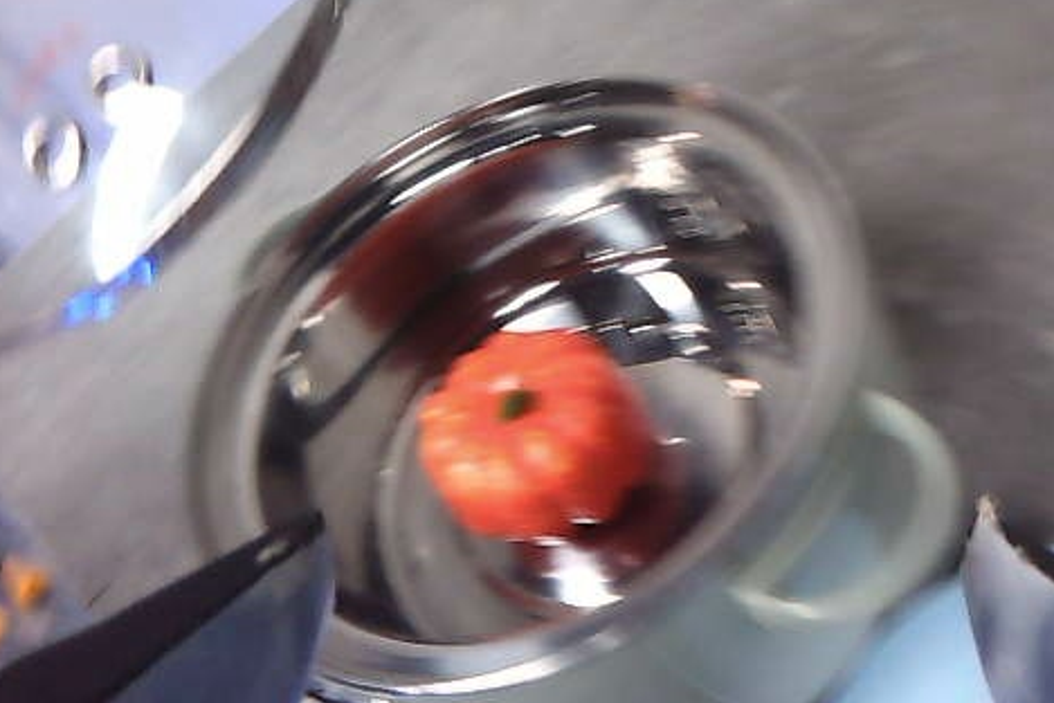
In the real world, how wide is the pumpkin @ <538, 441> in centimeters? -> 7.6
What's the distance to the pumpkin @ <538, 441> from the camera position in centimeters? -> 34.2
